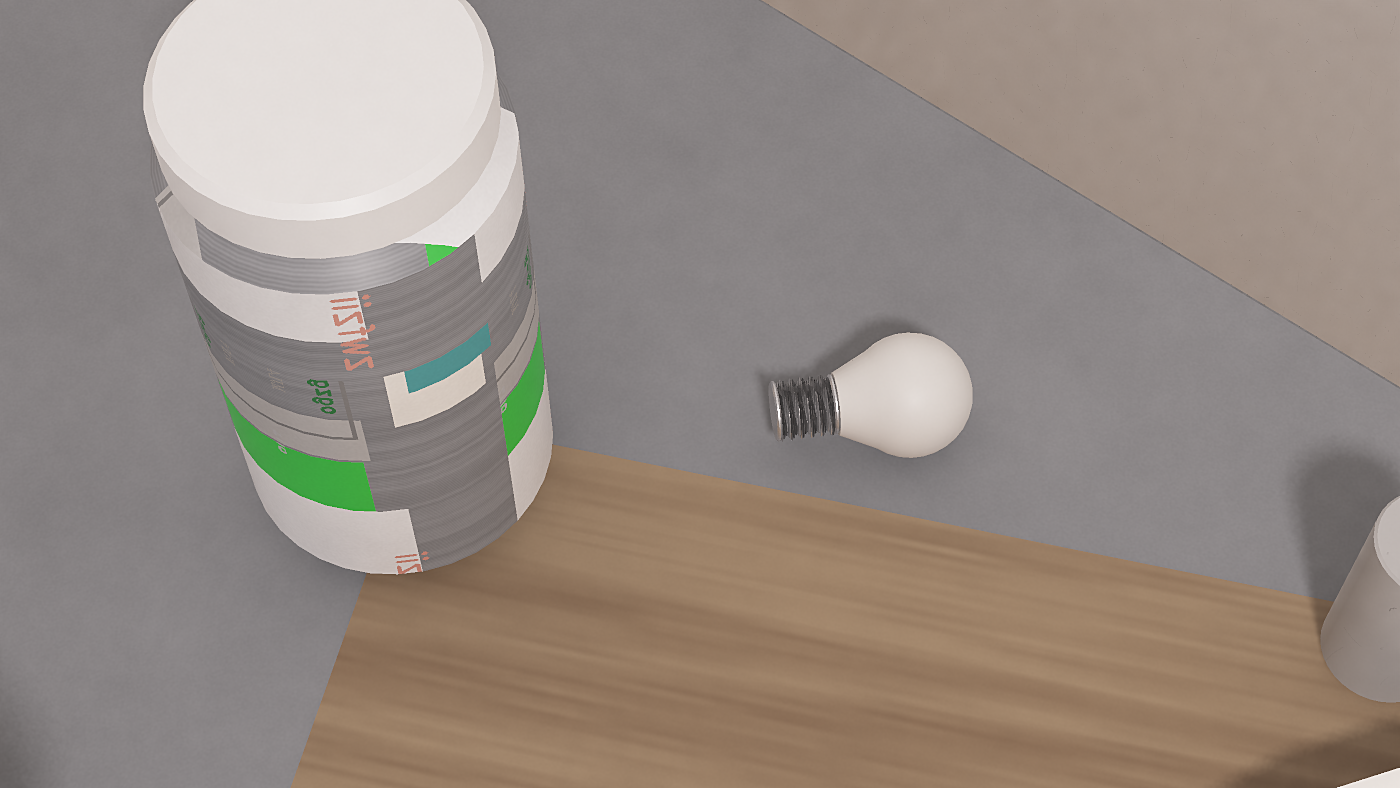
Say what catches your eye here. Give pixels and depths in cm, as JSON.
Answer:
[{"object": "jar", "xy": [358, 267], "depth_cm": 39.1}]

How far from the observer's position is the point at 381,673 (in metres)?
0.474

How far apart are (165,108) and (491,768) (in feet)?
0.512

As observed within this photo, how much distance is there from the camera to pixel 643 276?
0.530 meters

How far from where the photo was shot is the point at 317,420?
1.404 ft

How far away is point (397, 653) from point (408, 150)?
0.447ft

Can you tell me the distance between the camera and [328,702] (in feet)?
1.544

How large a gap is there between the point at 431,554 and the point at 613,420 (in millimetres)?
57

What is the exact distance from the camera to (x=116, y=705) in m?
0.471

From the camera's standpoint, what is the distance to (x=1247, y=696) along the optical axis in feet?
1.543

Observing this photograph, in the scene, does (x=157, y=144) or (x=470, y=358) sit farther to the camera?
(x=470, y=358)

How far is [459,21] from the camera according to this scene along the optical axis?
39.8 cm

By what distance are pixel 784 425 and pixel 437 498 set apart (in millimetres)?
80

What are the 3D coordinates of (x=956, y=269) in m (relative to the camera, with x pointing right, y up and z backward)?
(0.061, 0.030, -0.530)

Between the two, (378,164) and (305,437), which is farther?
(305,437)

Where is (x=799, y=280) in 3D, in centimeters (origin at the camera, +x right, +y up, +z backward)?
(2.4, 2.7, -52.9)

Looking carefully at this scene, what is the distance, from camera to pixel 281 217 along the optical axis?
0.377 metres
